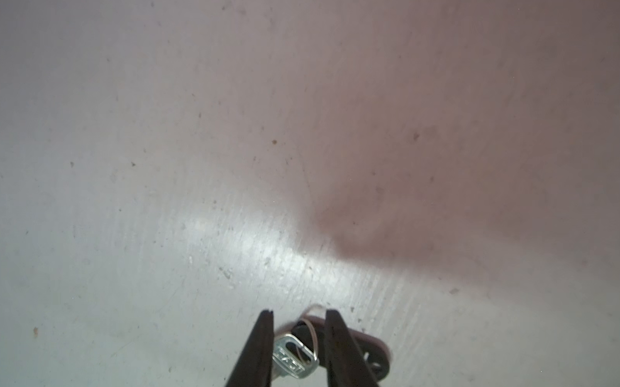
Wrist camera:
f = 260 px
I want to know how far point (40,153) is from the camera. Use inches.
That's 4.9 inches.
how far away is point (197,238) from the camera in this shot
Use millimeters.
Around 126 millimeters.
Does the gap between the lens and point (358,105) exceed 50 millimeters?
yep
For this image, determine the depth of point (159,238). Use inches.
5.1 inches from the camera.
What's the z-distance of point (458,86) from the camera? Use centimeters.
It's about 9.1 centimeters away.
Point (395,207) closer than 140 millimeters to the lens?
yep
